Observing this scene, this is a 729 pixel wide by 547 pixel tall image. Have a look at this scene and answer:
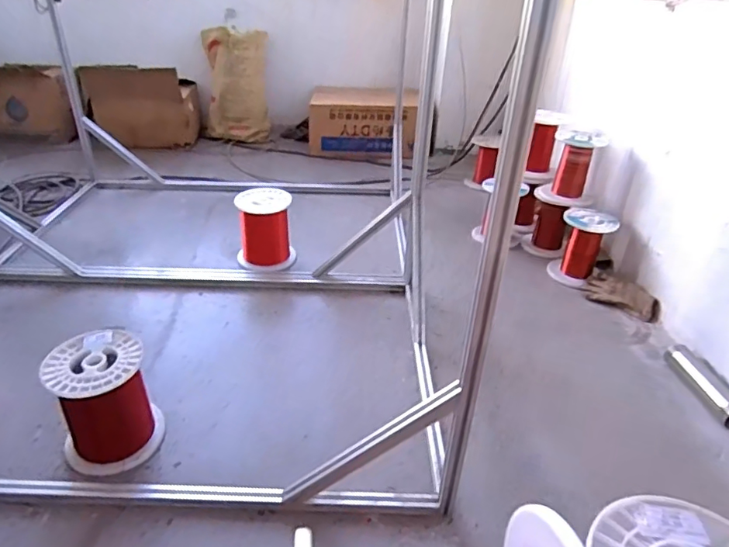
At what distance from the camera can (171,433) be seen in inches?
46.02

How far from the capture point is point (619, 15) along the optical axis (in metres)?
1.790

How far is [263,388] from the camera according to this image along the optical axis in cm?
133.8

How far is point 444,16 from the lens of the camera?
2.431 m

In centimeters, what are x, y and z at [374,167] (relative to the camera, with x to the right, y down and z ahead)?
(5.0, -58.3, 280.9)

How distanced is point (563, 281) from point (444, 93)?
4.078 ft

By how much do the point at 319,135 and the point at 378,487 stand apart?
205.3cm

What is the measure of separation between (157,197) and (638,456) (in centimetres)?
193.6

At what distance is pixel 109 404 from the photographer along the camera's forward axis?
1070 millimetres

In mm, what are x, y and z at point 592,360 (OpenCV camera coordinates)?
(617, 237, 1433)

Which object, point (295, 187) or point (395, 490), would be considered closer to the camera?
point (395, 490)

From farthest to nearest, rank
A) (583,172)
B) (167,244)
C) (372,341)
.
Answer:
1. (167,244)
2. (583,172)
3. (372,341)

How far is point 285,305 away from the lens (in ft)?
5.344

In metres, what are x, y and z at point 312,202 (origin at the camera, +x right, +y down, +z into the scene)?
(-0.226, -0.301, 2.173)

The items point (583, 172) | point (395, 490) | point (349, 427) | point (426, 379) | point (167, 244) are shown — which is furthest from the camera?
point (167, 244)

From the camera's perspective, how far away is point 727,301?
4.329 ft

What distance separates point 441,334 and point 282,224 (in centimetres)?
67.0

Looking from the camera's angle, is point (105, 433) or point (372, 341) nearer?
point (105, 433)

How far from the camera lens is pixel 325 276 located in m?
1.695

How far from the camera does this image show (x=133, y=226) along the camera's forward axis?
1979mm

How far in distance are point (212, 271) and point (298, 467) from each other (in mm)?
859

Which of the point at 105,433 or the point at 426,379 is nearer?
the point at 105,433

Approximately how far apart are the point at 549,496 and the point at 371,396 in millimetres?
456
